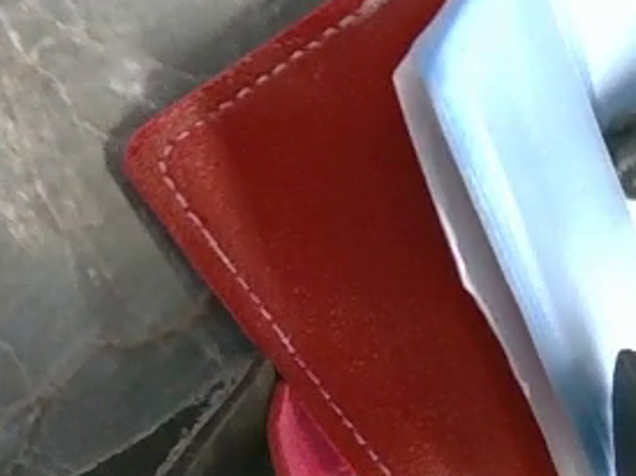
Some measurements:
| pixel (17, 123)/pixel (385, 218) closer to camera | Pixel (17, 123). |
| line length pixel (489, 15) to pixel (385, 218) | 36 millimeters. |
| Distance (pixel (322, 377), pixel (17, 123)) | 56 millimeters. |
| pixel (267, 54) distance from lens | 146 millimeters. |
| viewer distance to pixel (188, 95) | 143 millimeters. |
